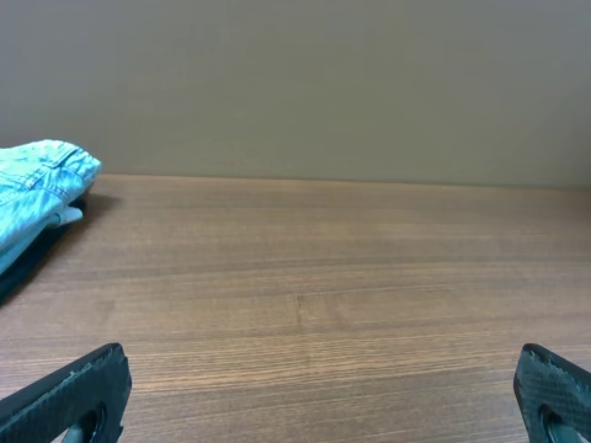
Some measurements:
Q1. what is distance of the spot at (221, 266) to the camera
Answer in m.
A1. about 0.421 m

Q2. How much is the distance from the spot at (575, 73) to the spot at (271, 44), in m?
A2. about 0.483 m

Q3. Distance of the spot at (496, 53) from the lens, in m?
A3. about 0.569 m

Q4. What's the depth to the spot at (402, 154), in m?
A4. about 0.639 m

